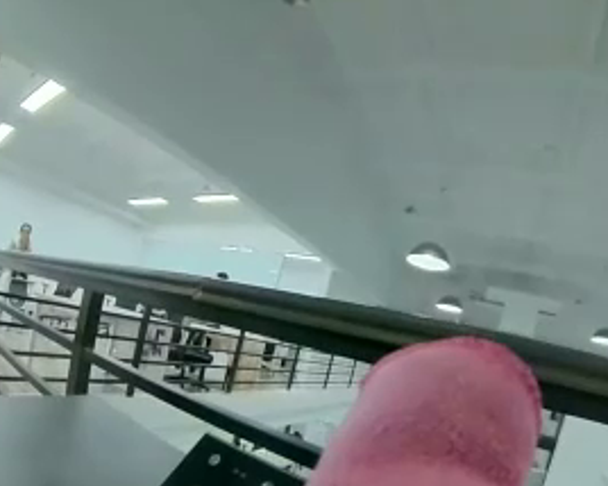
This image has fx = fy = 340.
how far away is point (579, 241) from the camera in this shot
I need it in meters. Return JSON.
Answer: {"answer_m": 4.14}
How far from the camera would you say point (461, 51) is in meters? Return JSON.
Answer: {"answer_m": 2.81}
Which of point (164, 119) and point (366, 137) is at the front, depth-wise? Return JSON.
Answer: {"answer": "point (164, 119)"}
